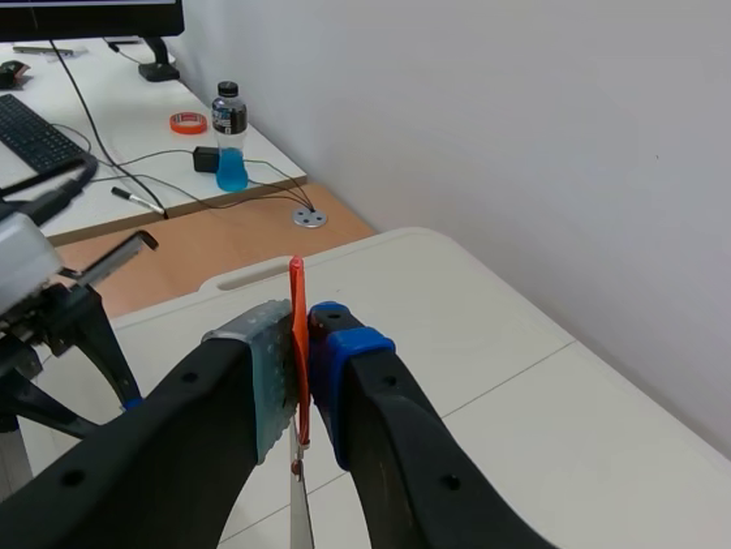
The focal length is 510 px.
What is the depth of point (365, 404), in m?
0.088
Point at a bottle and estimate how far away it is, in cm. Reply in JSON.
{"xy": [229, 116], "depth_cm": 99.6}
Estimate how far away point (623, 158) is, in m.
0.595
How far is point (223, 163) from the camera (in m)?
1.096
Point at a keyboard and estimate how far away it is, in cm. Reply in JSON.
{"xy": [12, 123], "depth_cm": 118.5}
